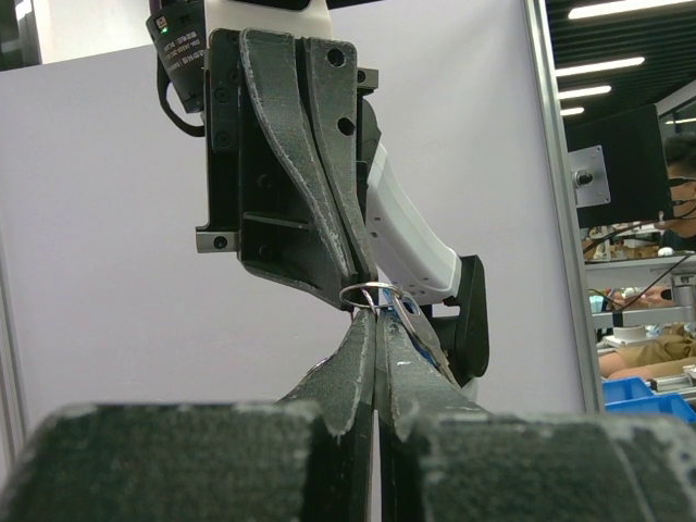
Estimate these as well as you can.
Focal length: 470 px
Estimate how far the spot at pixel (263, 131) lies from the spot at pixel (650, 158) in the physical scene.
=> Roughly 878 millimetres
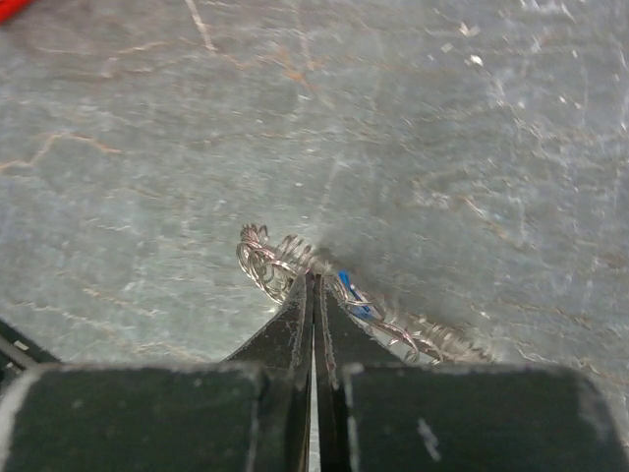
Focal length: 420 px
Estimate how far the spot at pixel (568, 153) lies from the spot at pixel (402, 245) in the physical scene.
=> Roughly 125 millimetres
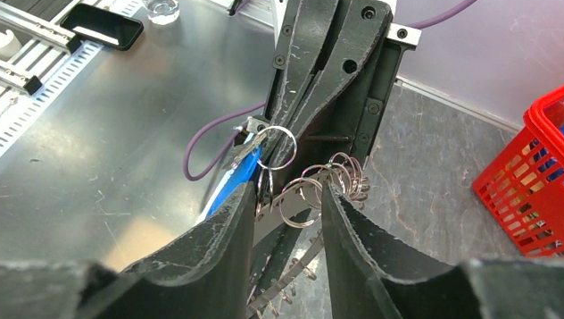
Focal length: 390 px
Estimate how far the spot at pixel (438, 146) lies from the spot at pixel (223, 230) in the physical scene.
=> Roughly 687 millimetres
